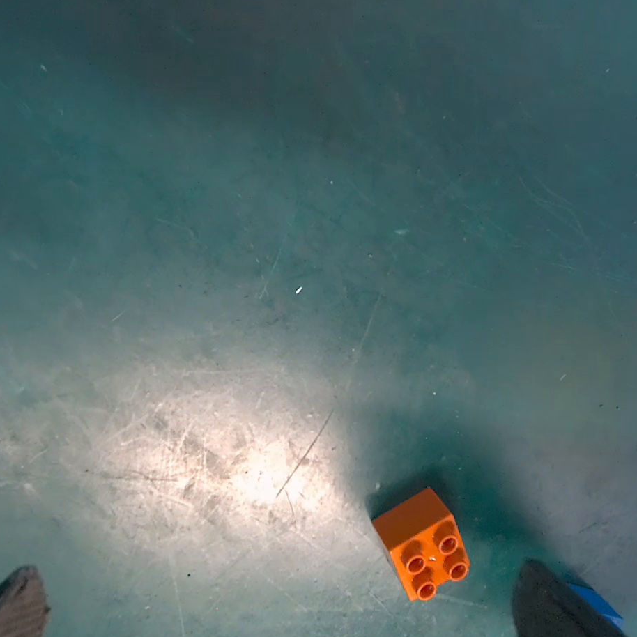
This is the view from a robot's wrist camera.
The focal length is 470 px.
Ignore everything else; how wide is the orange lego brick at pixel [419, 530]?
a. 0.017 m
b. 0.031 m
b. 0.031 m
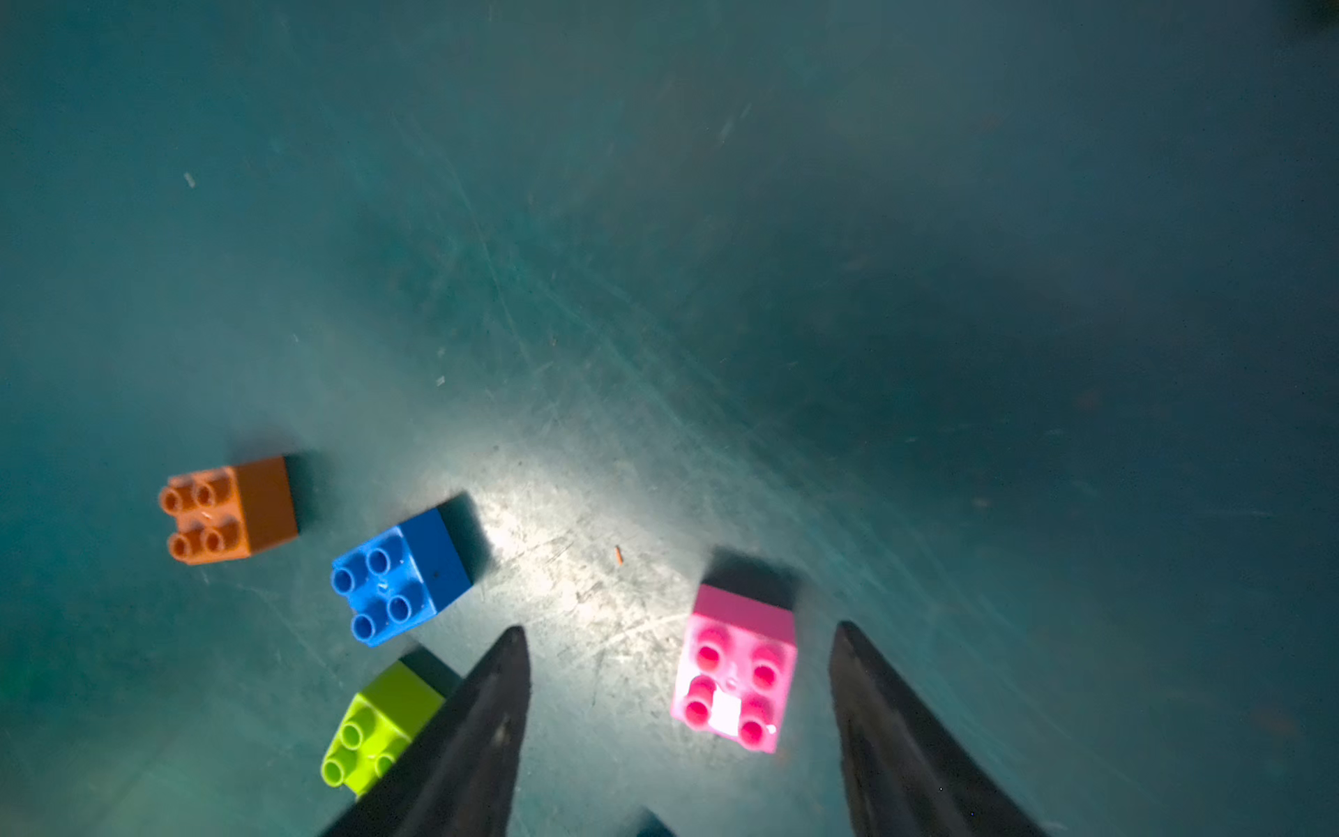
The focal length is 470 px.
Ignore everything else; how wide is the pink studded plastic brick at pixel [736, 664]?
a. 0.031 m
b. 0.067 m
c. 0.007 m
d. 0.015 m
a. 0.031 m
